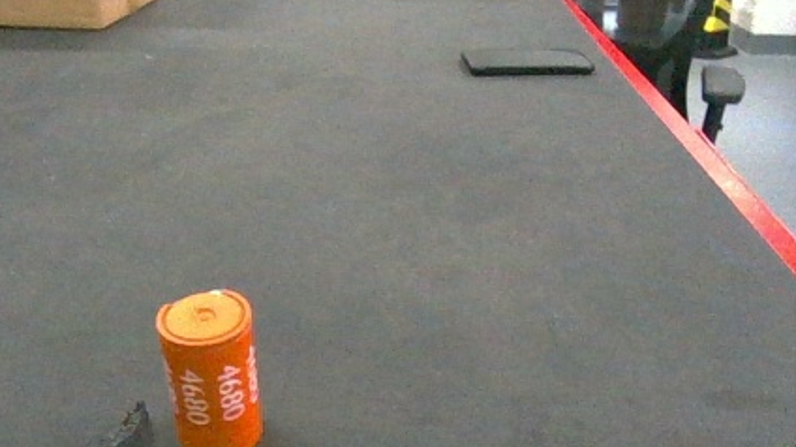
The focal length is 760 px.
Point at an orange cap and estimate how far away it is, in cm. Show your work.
Location: (209, 376)
Endpoints: (169, 382), (257, 373)
Apparent size = sqrt((257 - 169)**2 + (382 - 373)**2) = 88 px
Actual size ~ 4.2 cm
Depth = focal length * actual size / apparent size = 760 * 4.2 / 88 = 36.3 cm
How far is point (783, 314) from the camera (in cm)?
51.7
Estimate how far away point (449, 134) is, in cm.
80.8
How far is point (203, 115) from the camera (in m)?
0.839
